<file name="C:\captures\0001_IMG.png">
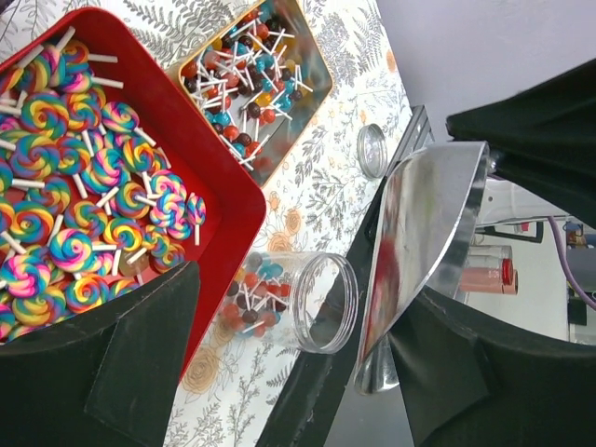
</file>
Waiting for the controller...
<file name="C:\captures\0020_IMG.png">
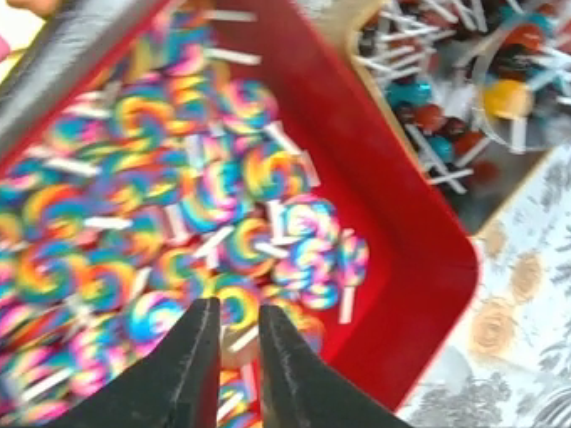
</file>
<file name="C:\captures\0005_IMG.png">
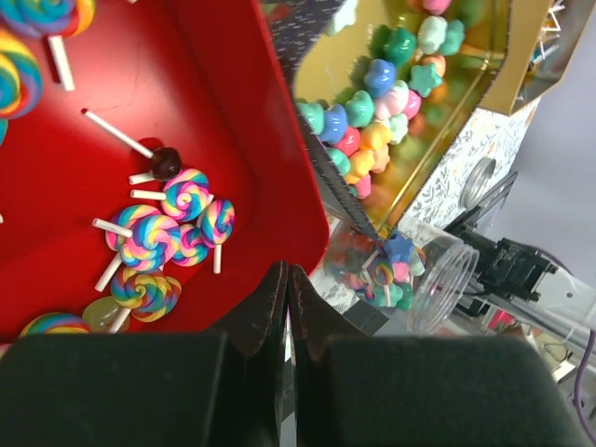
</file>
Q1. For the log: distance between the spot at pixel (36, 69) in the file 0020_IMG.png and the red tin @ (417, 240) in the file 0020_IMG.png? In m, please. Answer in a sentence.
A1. Going straight from the spot at pixel (36, 69) in the file 0020_IMG.png to the red tin @ (417, 240) in the file 0020_IMG.png covers 0.183m.

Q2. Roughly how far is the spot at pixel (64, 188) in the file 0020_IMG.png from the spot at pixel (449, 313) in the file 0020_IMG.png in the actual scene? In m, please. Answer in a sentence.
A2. Between the spot at pixel (64, 188) in the file 0020_IMG.png and the spot at pixel (449, 313) in the file 0020_IMG.png, the distance is 0.172m.

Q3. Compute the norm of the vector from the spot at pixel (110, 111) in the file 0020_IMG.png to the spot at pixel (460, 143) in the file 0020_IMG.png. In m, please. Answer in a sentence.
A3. Between the spot at pixel (110, 111) in the file 0020_IMG.png and the spot at pixel (460, 143) in the file 0020_IMG.png, the distance is 0.187m.

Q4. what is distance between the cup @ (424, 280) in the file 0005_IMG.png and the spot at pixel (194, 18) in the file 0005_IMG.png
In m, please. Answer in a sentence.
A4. The actual distance between the cup @ (424, 280) in the file 0005_IMG.png and the spot at pixel (194, 18) in the file 0005_IMG.png is close to 0.231m.

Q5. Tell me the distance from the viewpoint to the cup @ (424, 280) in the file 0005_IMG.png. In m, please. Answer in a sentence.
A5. The cup @ (424, 280) in the file 0005_IMG.png appears at a camera distance of 0.276m.

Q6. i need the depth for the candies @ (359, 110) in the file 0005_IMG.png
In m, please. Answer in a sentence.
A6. Measured from the camera, the candies @ (359, 110) in the file 0005_IMG.png is 0.229m away.

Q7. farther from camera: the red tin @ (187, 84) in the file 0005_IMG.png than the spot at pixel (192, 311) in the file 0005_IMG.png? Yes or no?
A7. no

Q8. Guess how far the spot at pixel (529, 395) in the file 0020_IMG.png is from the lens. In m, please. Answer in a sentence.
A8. The distance from the camera to the spot at pixel (529, 395) in the file 0020_IMG.png is 0.290m.

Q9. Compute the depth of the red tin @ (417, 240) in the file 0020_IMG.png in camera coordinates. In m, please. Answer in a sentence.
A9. The red tin @ (417, 240) in the file 0020_IMG.png has a depth from the camera of 0.314m.

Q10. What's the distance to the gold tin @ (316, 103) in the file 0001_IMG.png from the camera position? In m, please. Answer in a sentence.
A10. The gold tin @ (316, 103) in the file 0001_IMG.png appears at a camera distance of 0.396m.

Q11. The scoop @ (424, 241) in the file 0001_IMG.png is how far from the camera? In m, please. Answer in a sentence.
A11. The scene depth at the scoop @ (424, 241) in the file 0001_IMG.png is 0.123m.

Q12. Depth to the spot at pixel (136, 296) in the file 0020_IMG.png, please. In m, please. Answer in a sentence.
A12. The spot at pixel (136, 296) in the file 0020_IMG.png is at a depth of 0.260m.

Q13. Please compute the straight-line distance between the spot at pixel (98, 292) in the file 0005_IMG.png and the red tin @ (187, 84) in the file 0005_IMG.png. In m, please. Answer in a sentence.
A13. The estimated distance from the red tin @ (187, 84) in the file 0005_IMG.png to the spot at pixel (98, 292) in the file 0005_IMG.png is 0.102m.

